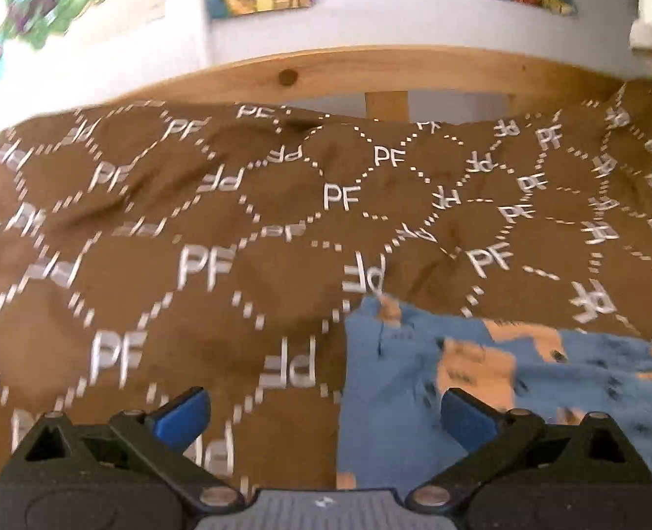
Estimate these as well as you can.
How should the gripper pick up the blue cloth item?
Pinch a fold of the blue cloth gently, taking care not to grab the brown fabric underneath it.
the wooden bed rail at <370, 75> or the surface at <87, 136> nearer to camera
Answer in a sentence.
The surface at <87, 136> is nearer the lens.
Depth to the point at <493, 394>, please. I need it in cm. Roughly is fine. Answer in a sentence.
Its depth is about 15 centimeters.
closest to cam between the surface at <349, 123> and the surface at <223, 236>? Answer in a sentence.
The surface at <223, 236> sits closer.
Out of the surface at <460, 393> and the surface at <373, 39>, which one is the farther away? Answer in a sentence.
The surface at <373, 39> is the more distant one.
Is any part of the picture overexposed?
Yes, the wall at the upper left is washed out and very bright.
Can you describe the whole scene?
A brown fabric with a white letter pattern and dashed lines fills most of the view, with a light wooden frame and a pale wall behind it. A blue cloth item with orange patches and dark marks lies on the brown fabric at the lower right. Two black gripper fingers with blue pads reach in from the bottom edge.
